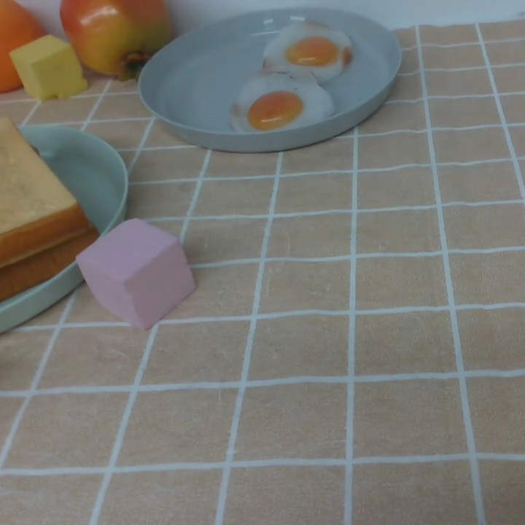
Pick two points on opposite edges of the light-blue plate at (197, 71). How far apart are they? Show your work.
Physical span ~ 18.4 cm
Edge pixels: (141, 96), (399, 65)
Apparent span = sqrt((399 - 141)**2 + (96 - 65)**2) = 260 px
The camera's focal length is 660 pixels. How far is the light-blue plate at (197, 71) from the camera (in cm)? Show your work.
Depth = focal length * physical span / apparent span = 660 * 18.4 / 260 = 46.7 cm
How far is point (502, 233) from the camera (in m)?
0.35
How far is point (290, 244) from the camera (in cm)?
35.8
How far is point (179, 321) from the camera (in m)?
0.32
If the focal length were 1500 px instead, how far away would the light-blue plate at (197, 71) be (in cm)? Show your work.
Depth = focal length * physical span / apparent span = 1500 * 18.4 / 260 = 106.2 cm
